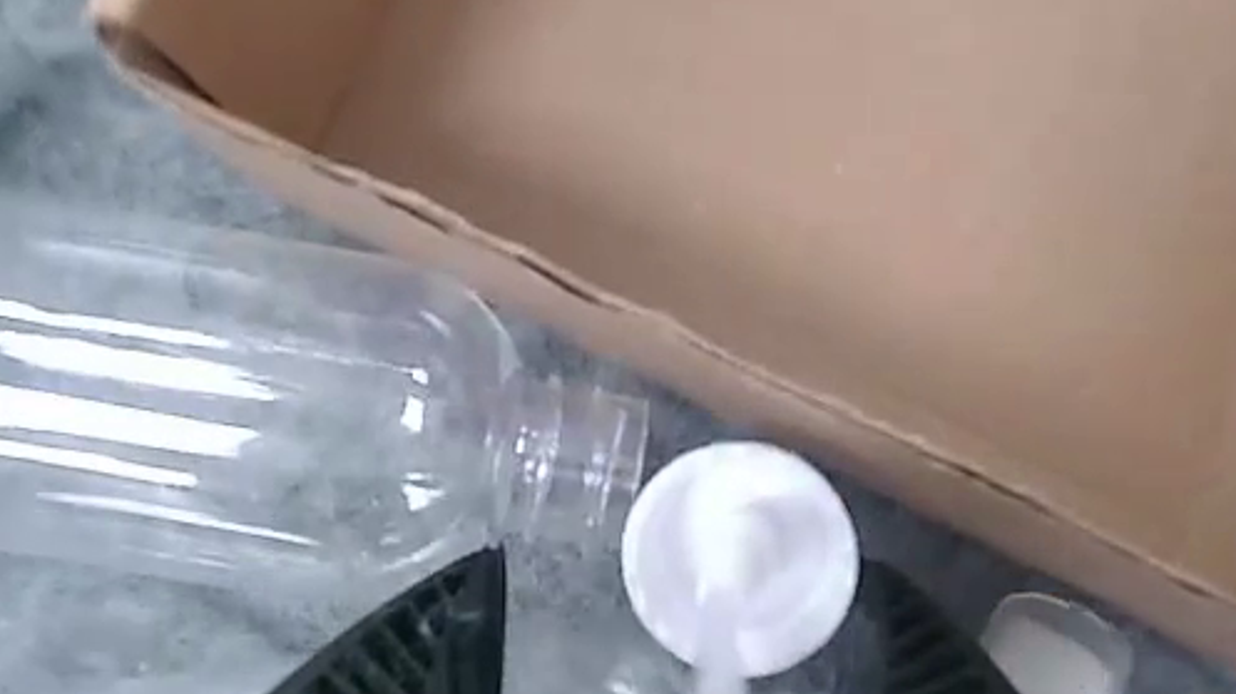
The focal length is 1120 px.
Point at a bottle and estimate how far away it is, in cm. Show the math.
Pixel: (170, 401)
Endpoints: (180, 577), (231, 235)
Apparent span = sqrt((231 - 180)^2 + (577 - 235)^2) = 346 px
True span ≈ 4.9 cm
Distance = focal length * true span / apparent span = 1120 * 4.9 / 346 = 15.9 cm
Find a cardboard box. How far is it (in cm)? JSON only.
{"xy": [948, 145], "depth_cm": 16.1}
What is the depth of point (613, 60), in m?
0.163
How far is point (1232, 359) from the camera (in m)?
0.157
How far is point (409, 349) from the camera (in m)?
0.159
